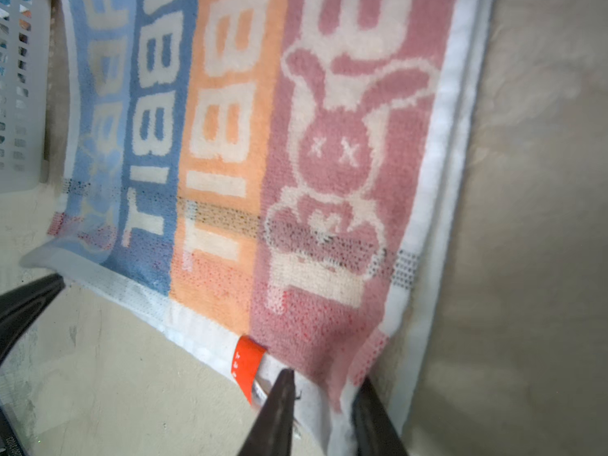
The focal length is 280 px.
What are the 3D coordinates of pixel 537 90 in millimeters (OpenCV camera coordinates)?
(65, -36, 72)

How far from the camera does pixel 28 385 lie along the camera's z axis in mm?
336

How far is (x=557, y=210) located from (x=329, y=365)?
0.084 metres

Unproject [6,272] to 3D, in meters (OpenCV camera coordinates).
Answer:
(-0.380, 0.054, 0.383)

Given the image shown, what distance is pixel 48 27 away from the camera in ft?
0.900

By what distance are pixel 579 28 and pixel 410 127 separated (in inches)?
1.84

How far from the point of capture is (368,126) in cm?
9.0

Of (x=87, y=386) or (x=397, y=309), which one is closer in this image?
(x=397, y=309)

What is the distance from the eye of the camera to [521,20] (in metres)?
0.074

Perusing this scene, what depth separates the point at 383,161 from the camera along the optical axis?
88mm

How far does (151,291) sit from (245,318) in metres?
0.069

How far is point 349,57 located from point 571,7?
60mm

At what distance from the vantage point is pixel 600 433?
2.60 inches

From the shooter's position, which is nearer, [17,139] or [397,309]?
[397,309]

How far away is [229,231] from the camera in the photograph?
0.127m

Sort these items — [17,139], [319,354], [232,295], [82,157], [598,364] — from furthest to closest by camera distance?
[17,139] > [82,157] > [232,295] > [319,354] > [598,364]

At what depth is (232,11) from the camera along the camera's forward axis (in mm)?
123

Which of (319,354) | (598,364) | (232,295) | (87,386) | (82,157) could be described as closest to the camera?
(598,364)

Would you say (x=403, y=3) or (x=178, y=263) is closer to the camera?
(x=403, y=3)

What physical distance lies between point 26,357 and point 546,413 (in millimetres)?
479

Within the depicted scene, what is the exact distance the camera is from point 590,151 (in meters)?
0.067

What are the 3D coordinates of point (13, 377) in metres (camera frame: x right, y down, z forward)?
(-0.358, 0.173, 0.368)
